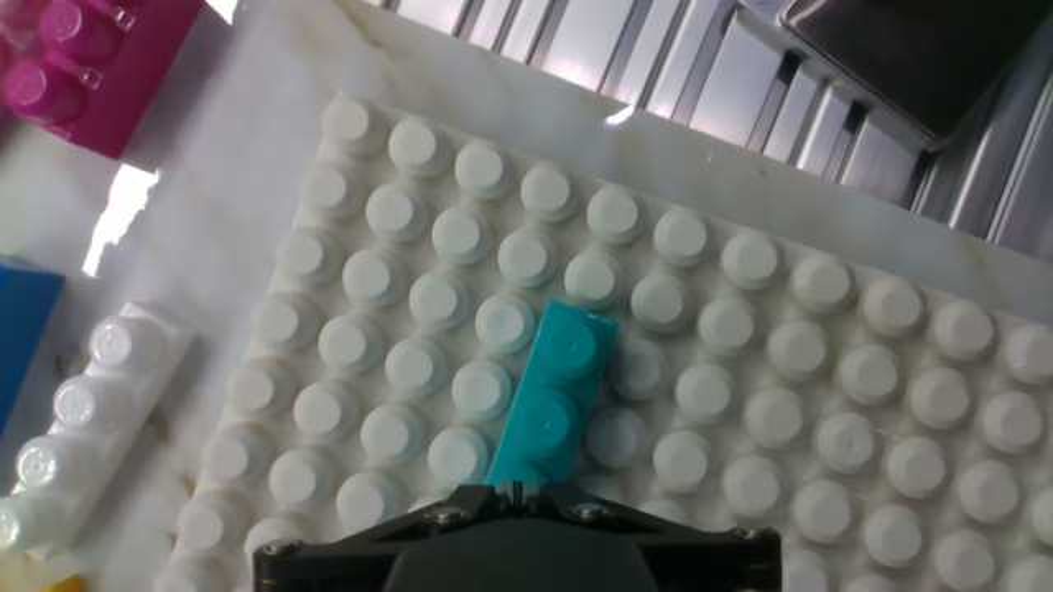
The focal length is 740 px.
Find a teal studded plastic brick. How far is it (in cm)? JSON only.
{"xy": [553, 400], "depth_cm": 30.2}
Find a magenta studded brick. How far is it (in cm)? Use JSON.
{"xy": [83, 66], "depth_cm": 34.1}
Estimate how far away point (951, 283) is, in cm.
36.8
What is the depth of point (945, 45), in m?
0.363
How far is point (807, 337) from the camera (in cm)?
32.7
